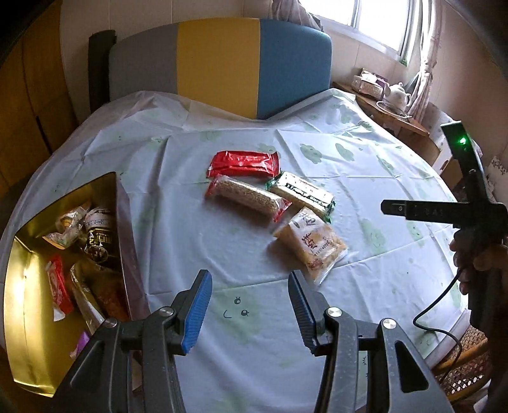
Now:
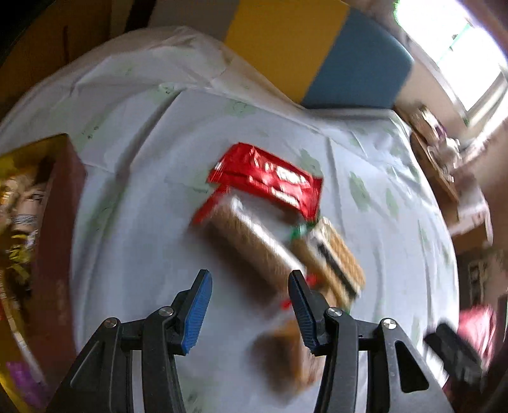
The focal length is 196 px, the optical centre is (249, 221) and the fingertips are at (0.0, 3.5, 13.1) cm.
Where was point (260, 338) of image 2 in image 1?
[270, 246]
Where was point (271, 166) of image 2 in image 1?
[241, 157]
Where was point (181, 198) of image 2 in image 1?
[194, 189]
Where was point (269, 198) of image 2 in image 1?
[246, 172]
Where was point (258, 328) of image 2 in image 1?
[266, 240]
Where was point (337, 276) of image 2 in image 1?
[307, 197]
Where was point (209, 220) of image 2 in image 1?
[215, 194]
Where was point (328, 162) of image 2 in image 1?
[280, 143]
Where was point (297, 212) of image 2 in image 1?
[266, 173]
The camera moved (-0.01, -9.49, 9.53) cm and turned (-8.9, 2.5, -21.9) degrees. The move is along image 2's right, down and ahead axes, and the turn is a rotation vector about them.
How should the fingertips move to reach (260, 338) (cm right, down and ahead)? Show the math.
Same point in image 1: (270, 246)
Lens distortion: too large to triangulate
Estimated depth ≈ 13.8 cm
Right of the camera ≈ 0.9 cm
Down from the camera ≈ 9.5 cm
From the fingertips = (right, down, depth) − fingertips = (0.9, 9.5, 13.8) − (0.0, 3.5, 13.1) = (0.9, 6.0, 0.7) cm
Between the fingers? no
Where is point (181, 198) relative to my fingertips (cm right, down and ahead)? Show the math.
Same point in image 1: (194, 189)
Lens distortion: small
Without the rotation = (194, 189) rotated by (8.9, -2.5, 21.9) degrees = (205, 135)
Parallax in y = 135 − 198 = -63 px
Pixels from centre = 135 − 221 = -86 px
Depth = (focal length × move down − pixels from centre × move ahead) / parallax = (196 × (-9.49) − (-86) × 9.53) / (-63) = (-1860.04 − (-819.58)) / (-63) = -1040.46 / (-63) = 16.5 cm
Right of the camera ≈ -6.0 cm
Down from the camera ≈ -2.0 cm
From the fingertips = (right, down, depth) − fingertips = (-6.0, -2.0, 16.5) − (0.0, 3.5, 13.1) = (-6.0, -5.5, 3.4) cm
Between the fingers? no
